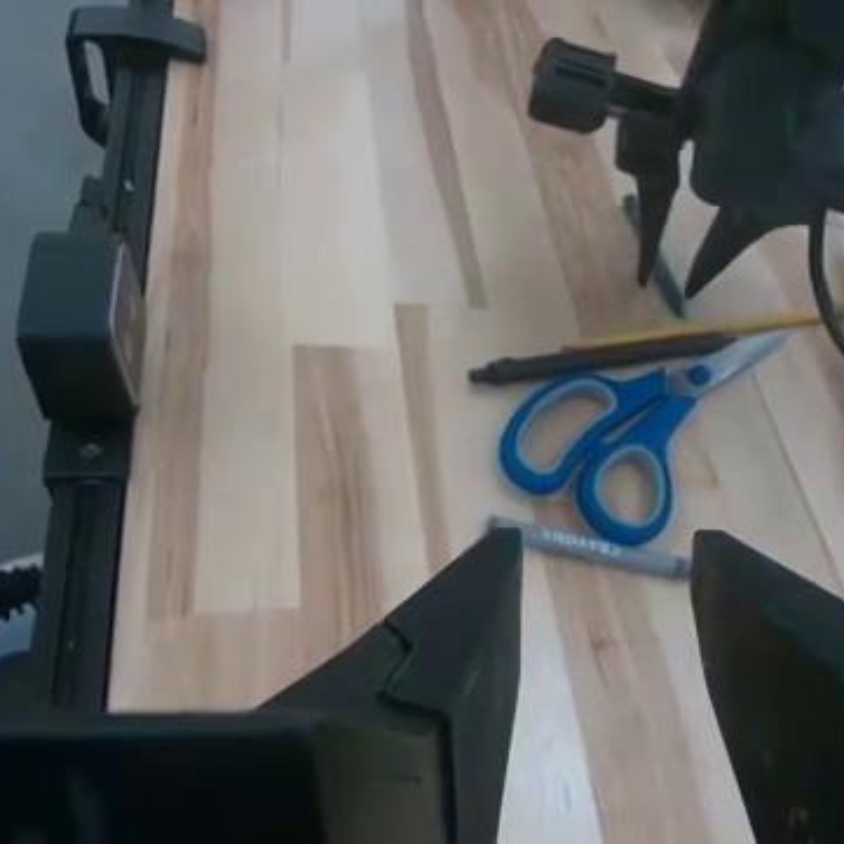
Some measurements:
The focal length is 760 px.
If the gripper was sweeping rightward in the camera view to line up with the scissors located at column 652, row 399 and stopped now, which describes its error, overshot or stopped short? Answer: Stopped short.
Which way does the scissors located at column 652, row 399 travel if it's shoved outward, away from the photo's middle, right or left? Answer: Right.
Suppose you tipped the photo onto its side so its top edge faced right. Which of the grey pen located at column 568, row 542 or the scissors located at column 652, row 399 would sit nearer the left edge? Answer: The grey pen.
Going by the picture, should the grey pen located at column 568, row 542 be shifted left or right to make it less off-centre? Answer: Left.
